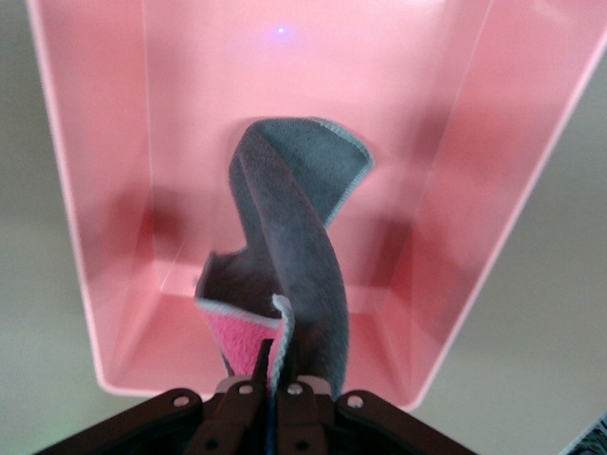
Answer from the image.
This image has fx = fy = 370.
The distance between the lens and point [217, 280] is 24 cm.
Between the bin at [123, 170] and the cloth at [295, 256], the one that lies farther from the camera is the bin.
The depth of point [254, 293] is 22 cm.
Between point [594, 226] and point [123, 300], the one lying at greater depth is point [594, 226].
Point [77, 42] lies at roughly 17 cm from the camera.
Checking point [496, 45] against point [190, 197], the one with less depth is point [496, 45].
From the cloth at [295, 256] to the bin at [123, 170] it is 14 cm.
